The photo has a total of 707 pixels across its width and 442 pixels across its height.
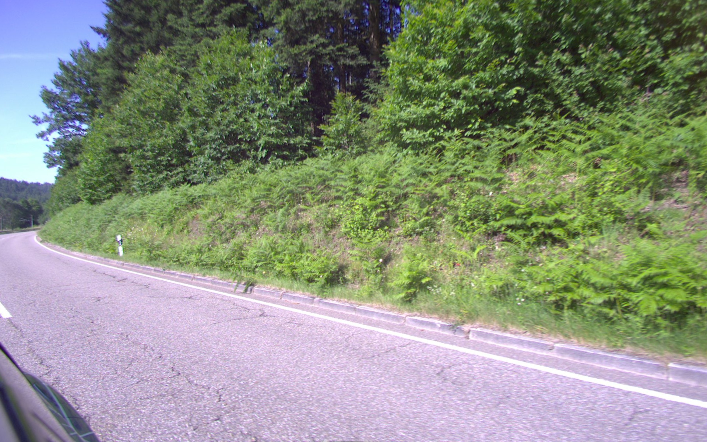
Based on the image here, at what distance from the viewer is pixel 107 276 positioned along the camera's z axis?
12.4 m

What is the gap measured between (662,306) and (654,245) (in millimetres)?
1412

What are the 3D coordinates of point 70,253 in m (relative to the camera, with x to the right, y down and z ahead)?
(-17.16, 2.00, 22.68)

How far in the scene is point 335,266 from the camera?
24.4 feet

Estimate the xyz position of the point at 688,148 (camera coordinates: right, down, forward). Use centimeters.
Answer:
(519, -106, 560)

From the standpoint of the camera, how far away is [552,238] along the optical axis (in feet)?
18.5

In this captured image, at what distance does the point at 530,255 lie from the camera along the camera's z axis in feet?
17.7

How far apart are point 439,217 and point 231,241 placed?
6935 mm

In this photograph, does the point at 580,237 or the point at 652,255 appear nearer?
the point at 652,255

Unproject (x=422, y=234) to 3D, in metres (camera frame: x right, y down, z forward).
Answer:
(1.43, 0.27, 7.00)

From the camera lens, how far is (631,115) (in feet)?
19.4

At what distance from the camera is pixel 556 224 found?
17.6 feet

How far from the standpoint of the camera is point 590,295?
443cm

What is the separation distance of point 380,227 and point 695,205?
16.2 feet

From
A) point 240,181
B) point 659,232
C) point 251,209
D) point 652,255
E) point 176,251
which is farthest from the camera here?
point 240,181

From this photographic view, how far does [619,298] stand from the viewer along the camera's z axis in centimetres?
420

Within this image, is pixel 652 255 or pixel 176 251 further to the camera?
pixel 176 251

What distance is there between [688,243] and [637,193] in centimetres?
95

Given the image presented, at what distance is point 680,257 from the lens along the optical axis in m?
3.88

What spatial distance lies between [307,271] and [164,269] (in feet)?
22.9

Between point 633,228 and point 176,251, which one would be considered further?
point 176,251

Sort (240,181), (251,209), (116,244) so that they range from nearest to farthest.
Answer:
(251,209), (240,181), (116,244)

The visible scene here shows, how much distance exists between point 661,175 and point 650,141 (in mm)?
1569
